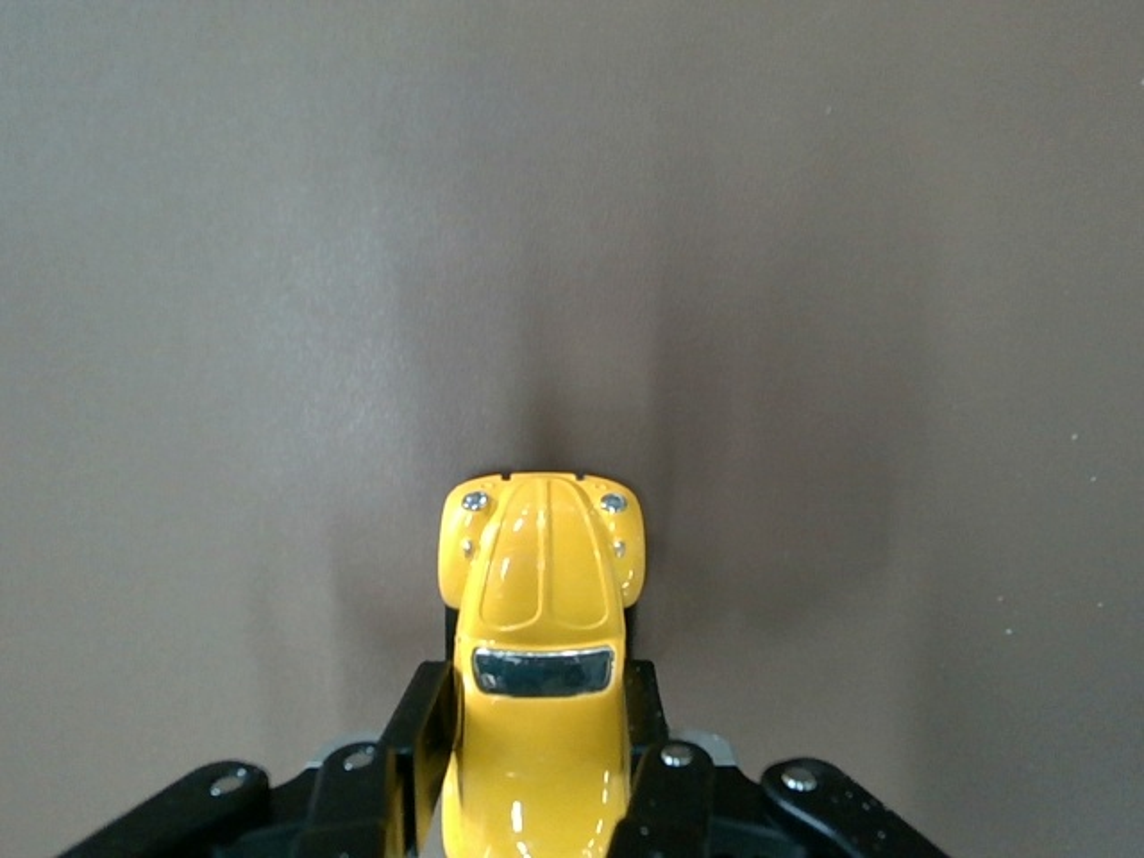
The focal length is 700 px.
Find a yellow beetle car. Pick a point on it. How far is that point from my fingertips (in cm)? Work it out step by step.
Where the fingertips would meet: at (533, 698), depth ≈ 16.4 cm
Yellow beetle car: at (542, 549), depth ≈ 14.8 cm
Ahead = object depth − fingertip depth = 14.8 − 16.4 = -1.6 cm
Right of the fingertips ≈ 0.3 cm
Down from the fingertips ≈ -3.8 cm
Straight-line distance = √(ahead² + right² + down²) = √((-1.6)² + 0.3² + (-3.8)²) = 4.1 cm
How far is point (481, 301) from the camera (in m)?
0.17
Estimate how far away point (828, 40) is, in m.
0.17
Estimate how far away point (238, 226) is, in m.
0.16
